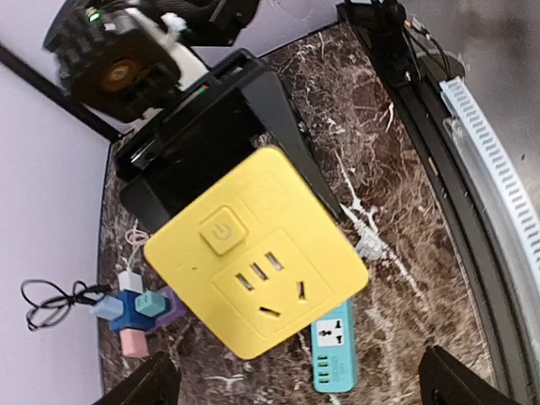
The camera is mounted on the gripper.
1. Sliding the blue extension socket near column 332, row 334 straight sideways in the image until it meets the teal socket block near column 151, row 303, which direction would it travel: left or right?
left
2. Drawing a vertical divider line midway between the blue extension socket and the teal socket block near column 151, row 303, which side of it is the blue extension socket on, left or right?
right
